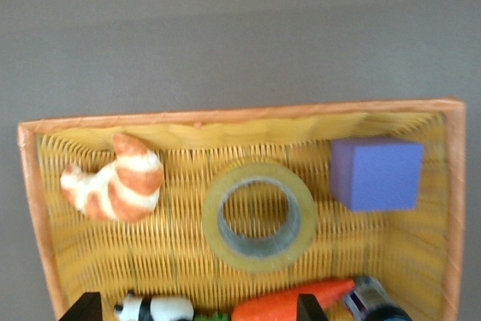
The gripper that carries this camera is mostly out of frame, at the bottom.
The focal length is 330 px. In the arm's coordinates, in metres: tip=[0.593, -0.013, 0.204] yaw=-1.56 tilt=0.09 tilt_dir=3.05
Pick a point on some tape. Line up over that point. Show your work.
Tape: at (270, 252)
Where the gripper would land: (211, 222)
Error right in the image ≈ 0.059 m
Error up in the image ≈ -0.036 m
Image right, in the arm's axes = (cos(yaw), sin(yaw)) = (cos(-1.56), sin(-1.56)) = (0.011, -1.000)
Image up, in the arm's axes = (-sin(yaw), cos(yaw)) = (1.000, 0.011)
Move = error right × image right + error up × image up = 0.059 × (0.011, -1.000) + (-0.036) × (1.000, 0.011) = (-0.035, -0.059) m
Target = tip + move = (0.593, -0.013) + (-0.035, -0.059) = (0.558, -0.072) m
Distance to move = √((-0.035)² + (-0.059)²) = 0.069 m
Already lined up (within 0.02 m)? 0.069 ≥ 0.02, so no
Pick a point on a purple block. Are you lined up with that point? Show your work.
Purple block: at (376, 170)
Where the gripper would land: (211, 222)
Error right in the image ≈ 0.149 m
Error up in the image ≈ 0.050 m
Image right, in the arm's axes = (cos(yaw), sin(yaw)) = (cos(-1.56), sin(-1.56)) = (0.011, -1.000)
Image up, in the arm's axes = (-sin(yaw), cos(yaw)) = (1.000, 0.011)
Move = error right × image right + error up × image up = 0.149 × (0.011, -1.000) + 0.050 × (1.000, 0.011) = (0.052, -0.148) m
Target = tip + move = (0.593, -0.013) + (0.052, -0.148) = (0.645, -0.161) m
Distance to move = √(0.052² + (-0.148)²) = 0.157 m
Lined up (within 0.02 m)? 0.157 ≥ 0.02, so no
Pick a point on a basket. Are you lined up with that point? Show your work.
Basket: at (410, 248)
Where the gripper would land: (211, 222)
Error right in the image ≈ 0.210 m
Error up in the image ≈ -0.039 m
Image right, in the arm's axes = (cos(yaw), sin(yaw)) = (cos(-1.56), sin(-1.56)) = (0.011, -1.000)
Image up, in the arm's axes = (-sin(yaw), cos(yaw)) = (1.000, 0.011)
Move = error right × image right + error up × image up = 0.210 × (0.011, -1.000) + (-0.039) × (1.000, 0.011) = (-0.037, -0.210) m
Target = tip + move = (0.593, -0.013) + (-0.037, -0.210) = (0.556, -0.223) m
Distance to move = √((-0.037)² + (-0.210)²) = 0.213 m
Lined up (within 0.02 m)? 0.213 ≥ 0.02, so no
